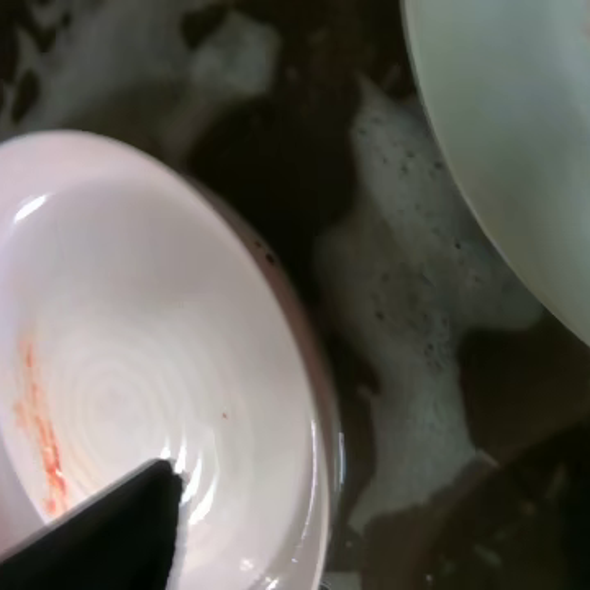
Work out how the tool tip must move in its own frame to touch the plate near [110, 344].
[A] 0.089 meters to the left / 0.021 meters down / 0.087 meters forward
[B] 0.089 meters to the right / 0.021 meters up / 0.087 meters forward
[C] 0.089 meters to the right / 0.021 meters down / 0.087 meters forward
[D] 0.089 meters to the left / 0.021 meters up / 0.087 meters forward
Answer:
A
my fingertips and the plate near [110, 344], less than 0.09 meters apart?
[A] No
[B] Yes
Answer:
A
